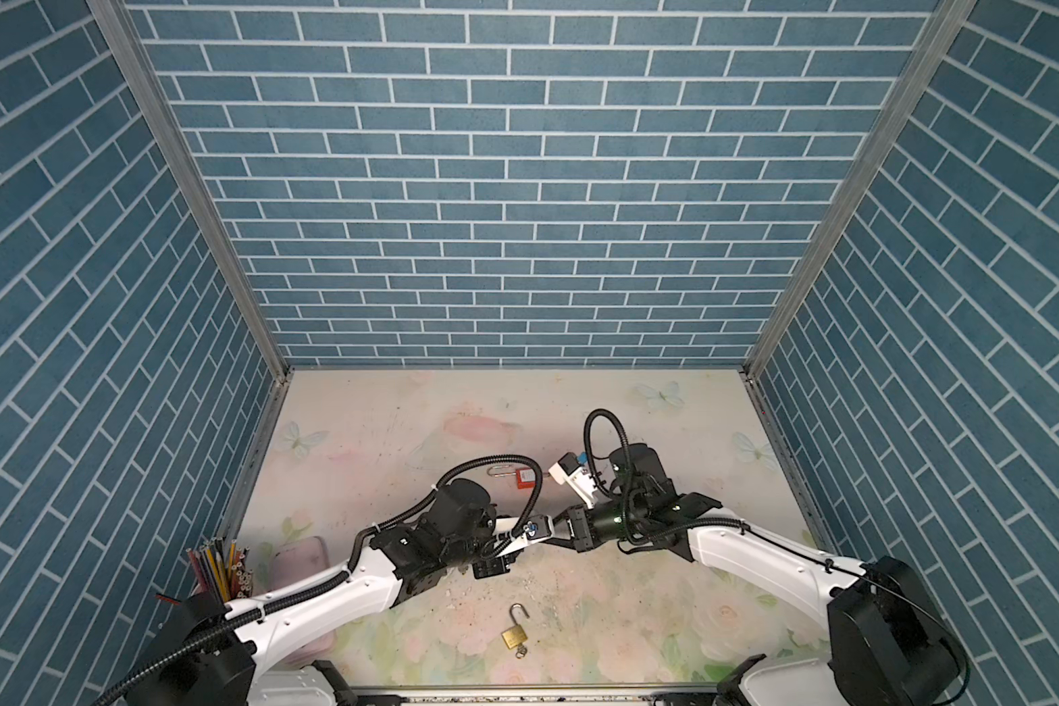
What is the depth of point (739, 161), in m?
0.890
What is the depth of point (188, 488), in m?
0.909
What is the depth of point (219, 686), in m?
0.403
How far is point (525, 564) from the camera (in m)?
0.920
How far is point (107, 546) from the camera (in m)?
0.713
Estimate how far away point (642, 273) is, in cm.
106.6
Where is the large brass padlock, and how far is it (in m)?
(514, 637), 0.839 m
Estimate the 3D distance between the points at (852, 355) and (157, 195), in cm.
126.0
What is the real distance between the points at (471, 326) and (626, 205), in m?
0.427
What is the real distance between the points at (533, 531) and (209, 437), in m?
0.693
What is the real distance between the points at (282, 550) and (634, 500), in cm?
63.5
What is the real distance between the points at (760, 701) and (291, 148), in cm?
110.0
